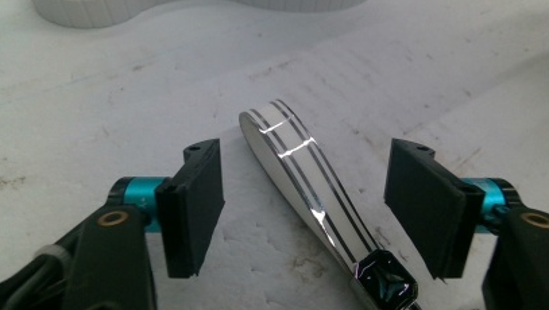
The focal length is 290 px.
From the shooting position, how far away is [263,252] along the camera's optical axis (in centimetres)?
10.6

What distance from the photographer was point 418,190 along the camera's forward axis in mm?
80

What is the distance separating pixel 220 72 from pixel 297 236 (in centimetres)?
9.3

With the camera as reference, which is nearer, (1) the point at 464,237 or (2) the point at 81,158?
(1) the point at 464,237

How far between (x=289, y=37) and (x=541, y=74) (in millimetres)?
164

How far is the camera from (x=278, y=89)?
0.494ft

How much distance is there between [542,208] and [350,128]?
0.093 meters

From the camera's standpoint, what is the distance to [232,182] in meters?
0.119

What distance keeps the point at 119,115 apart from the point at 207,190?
0.076 metres

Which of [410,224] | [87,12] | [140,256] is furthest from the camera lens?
[87,12]

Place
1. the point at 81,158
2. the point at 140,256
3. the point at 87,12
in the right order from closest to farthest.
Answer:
the point at 140,256, the point at 81,158, the point at 87,12

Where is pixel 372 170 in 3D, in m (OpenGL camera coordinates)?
(0.044, -0.007, -0.130)

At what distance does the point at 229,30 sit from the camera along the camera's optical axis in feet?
0.565

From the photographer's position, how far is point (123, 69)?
147 millimetres

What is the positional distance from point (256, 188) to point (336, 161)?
3.8 centimetres

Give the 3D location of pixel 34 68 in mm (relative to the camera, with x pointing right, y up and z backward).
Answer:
(-115, 42, -141)

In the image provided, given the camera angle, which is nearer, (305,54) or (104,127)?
(104,127)

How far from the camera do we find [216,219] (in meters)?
0.095

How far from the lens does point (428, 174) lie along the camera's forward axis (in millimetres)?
76

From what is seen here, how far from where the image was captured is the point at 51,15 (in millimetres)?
157

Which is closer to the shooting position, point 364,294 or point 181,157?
point 364,294

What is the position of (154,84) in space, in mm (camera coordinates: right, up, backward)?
(-58, 34, -143)
